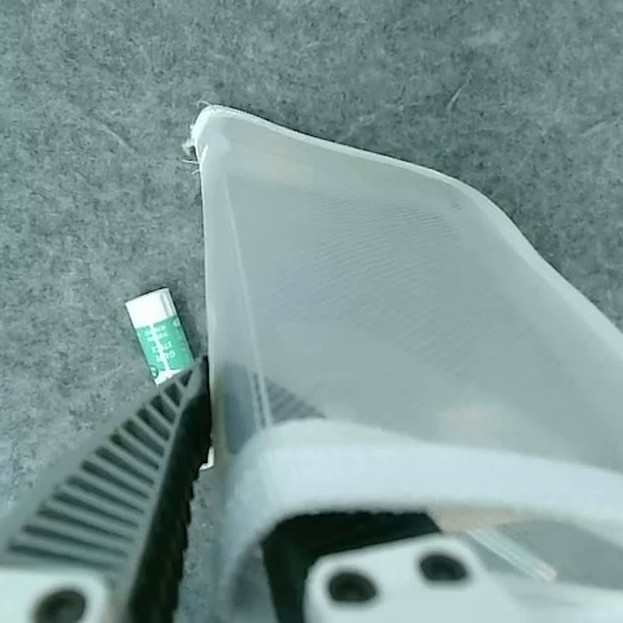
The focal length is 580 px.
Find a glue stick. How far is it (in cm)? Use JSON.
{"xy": [160, 338], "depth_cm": 25.8}
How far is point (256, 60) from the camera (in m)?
0.251
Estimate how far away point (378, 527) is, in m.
0.082
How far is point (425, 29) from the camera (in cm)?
25.5
